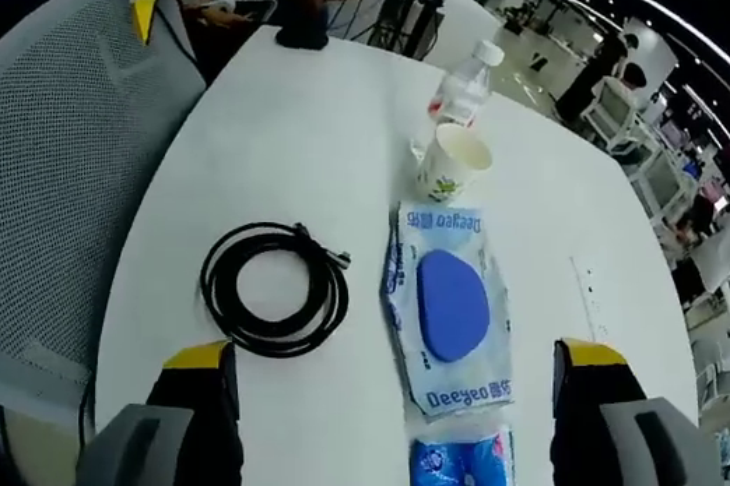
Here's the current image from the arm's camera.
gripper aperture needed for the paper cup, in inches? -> 2.2 inches
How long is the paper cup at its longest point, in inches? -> 3.6 inches
